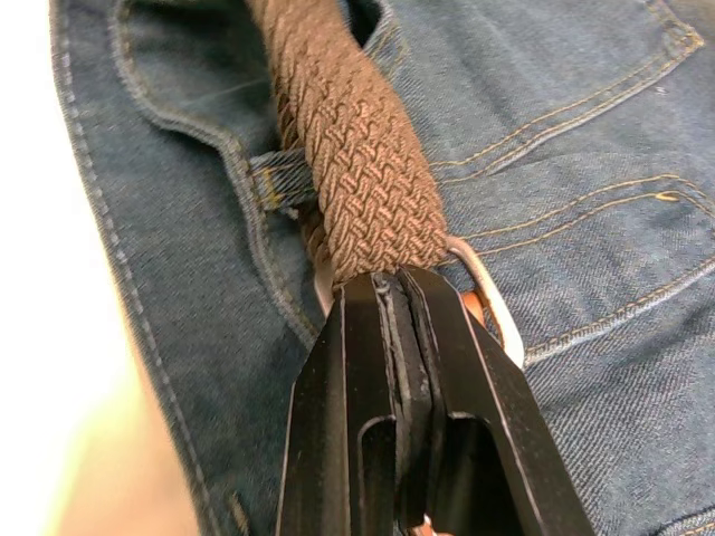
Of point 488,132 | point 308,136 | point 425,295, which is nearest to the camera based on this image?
point 425,295

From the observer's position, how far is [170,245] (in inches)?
4.69

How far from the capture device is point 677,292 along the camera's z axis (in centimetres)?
15.2

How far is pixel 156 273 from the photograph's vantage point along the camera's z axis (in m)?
0.12

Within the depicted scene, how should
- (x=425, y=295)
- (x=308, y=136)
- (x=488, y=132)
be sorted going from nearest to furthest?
(x=425, y=295), (x=308, y=136), (x=488, y=132)

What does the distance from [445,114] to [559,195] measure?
0.171 feet

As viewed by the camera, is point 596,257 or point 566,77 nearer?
point 596,257

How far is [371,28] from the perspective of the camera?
0.495ft

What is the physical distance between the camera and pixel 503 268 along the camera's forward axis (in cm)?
13.8

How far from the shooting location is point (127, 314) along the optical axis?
111mm

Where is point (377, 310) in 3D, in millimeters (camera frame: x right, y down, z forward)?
(3, 8, 76)

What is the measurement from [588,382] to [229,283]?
0.11 meters

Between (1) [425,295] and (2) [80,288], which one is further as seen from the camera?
(2) [80,288]

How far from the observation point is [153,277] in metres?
0.12

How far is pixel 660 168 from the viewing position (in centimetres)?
18.1

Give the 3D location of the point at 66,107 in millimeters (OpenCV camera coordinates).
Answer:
(-88, -46, 132)

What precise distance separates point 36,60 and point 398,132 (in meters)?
0.13

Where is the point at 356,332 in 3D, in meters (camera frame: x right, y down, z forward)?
(0.000, 0.011, 0.069)

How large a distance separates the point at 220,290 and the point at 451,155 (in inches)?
3.71

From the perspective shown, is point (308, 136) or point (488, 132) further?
point (488, 132)

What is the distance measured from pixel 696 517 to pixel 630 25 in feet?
0.72

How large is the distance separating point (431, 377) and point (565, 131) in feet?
0.52

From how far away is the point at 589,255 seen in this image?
0.15m
